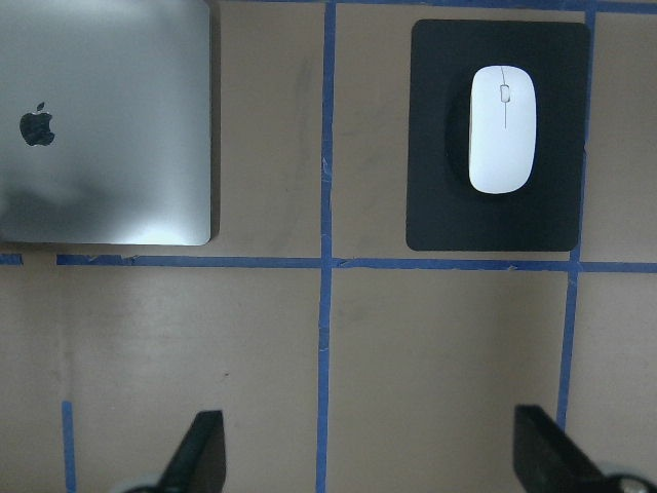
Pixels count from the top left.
Operator: Tell me the distance from the viewpoint to point (x=473, y=327). Report lengths in centimeters. Roughly is fine.
Robot: About 46 cm.
Operator: Give me the depth of point (x=608, y=361). Report lengths in centimeters. Roughly is fine.
Robot: That's 47 cm.
Operator: Camera-to-point (x=383, y=96) range, in centimeters? Roughly is fine.
Robot: That's 43 cm.
Operator: Please tell me the depth of point (x=424, y=237) as seen from the camera. Report lengths in centimeters. Roughly is fine.
Robot: It's about 45 cm away.
Operator: More than 100 cm between the camera and point (x=556, y=373)? Yes or no?
Robot: No.
Operator: Point (x=568, y=338) — depth, in centimeters? Roughly is fine.
Robot: Looks like 47 cm.
Operator: please estimate depth for point (x=216, y=251)
Report lengths in centimeters. Roughly is fine.
Robot: 45 cm or so.
